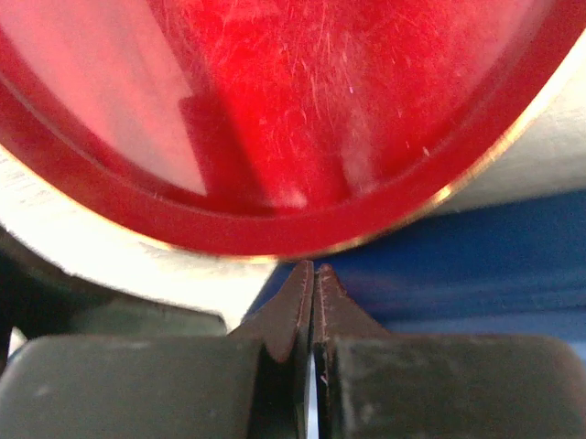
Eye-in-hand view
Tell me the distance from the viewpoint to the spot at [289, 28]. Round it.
6 in
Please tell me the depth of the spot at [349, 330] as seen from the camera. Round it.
3 in
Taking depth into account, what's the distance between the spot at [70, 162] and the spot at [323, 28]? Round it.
6 in
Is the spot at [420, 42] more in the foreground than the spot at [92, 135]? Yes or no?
yes
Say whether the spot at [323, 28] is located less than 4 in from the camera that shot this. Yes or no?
no
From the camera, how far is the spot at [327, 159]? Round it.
7 in
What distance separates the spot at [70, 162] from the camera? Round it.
9 in
